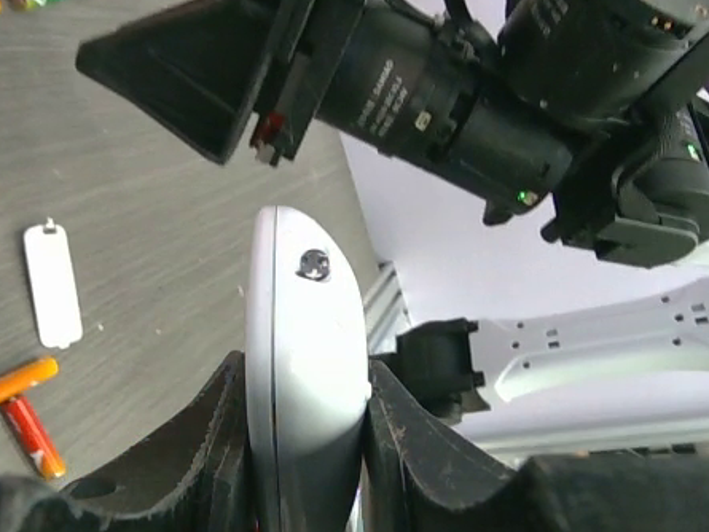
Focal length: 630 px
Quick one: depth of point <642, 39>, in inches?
Roughly 8.0 in.
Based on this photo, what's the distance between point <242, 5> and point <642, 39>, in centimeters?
Roughly 13.6 cm.
